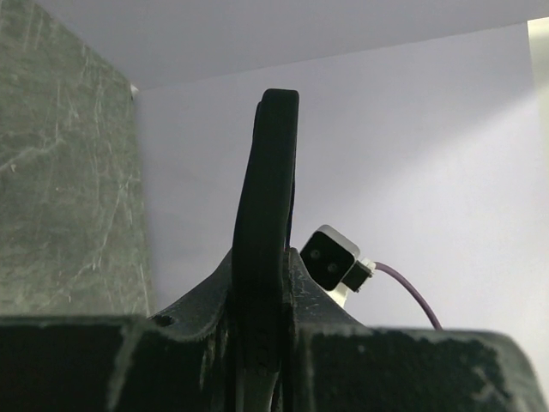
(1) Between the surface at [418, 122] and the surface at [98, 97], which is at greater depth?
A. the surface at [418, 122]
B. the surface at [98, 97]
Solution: A. the surface at [418, 122]
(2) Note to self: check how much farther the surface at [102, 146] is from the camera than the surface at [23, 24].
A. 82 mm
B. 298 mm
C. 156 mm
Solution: C. 156 mm
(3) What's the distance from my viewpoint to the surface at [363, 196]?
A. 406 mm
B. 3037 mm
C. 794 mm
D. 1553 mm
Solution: C. 794 mm
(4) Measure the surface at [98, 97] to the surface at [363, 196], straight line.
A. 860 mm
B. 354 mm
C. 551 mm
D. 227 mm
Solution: C. 551 mm
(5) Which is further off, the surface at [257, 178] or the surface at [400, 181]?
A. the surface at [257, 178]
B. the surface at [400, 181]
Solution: B. the surface at [400, 181]
